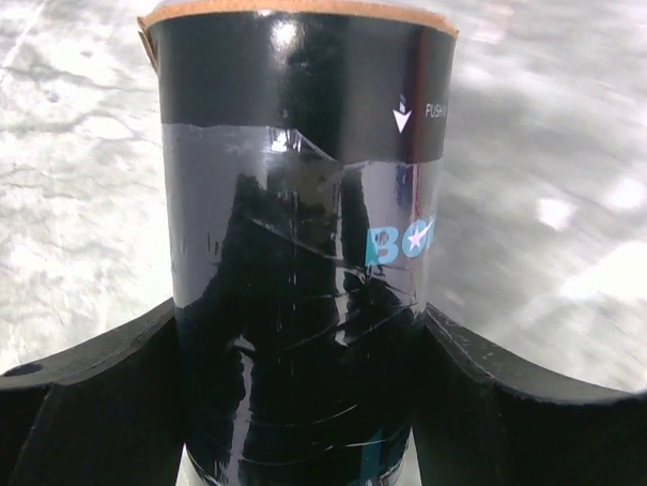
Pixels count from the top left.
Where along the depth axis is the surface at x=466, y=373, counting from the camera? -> Approximately 3.0 inches
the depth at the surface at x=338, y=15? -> Approximately 2.6 inches
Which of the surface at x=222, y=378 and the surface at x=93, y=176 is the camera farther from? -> The surface at x=93, y=176
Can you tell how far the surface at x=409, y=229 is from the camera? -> Approximately 3.3 inches
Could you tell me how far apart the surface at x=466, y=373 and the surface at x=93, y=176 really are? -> Approximately 5.7 inches
